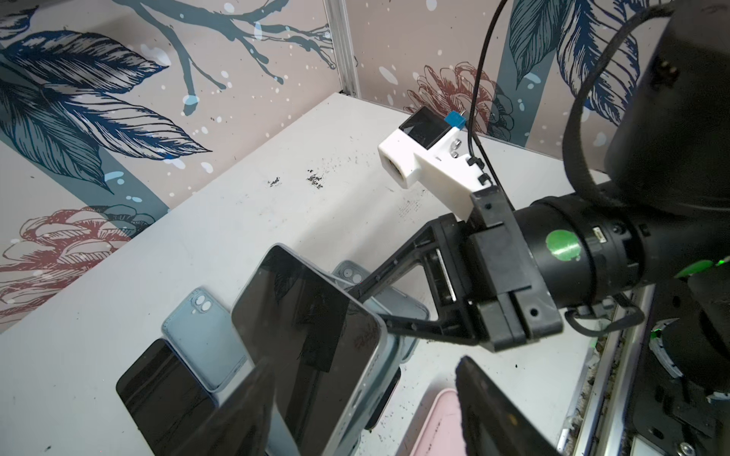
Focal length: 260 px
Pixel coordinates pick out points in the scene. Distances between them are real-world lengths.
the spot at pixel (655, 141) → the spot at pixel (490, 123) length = 0.539 m.
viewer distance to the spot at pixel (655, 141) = 0.101 m.
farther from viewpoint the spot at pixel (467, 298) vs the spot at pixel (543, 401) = The spot at pixel (543, 401).
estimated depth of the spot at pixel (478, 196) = 0.122 m.
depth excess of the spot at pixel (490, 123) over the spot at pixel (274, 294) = 0.402 m.
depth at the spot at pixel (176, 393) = 0.325 m.
